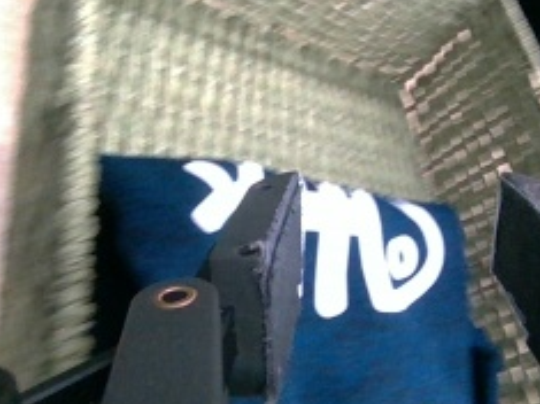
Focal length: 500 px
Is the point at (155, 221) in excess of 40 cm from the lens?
No.

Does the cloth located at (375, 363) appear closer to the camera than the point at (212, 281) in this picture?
No.

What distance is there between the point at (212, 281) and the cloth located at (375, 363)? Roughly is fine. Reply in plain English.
The distance separating the point at (212, 281) and the cloth located at (375, 363) is roughly 14 cm.

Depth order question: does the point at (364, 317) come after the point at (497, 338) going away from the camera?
No.

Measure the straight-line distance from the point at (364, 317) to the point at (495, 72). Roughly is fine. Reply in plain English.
Taking depth into account, the point at (364, 317) and the point at (495, 72) are 20 cm apart.

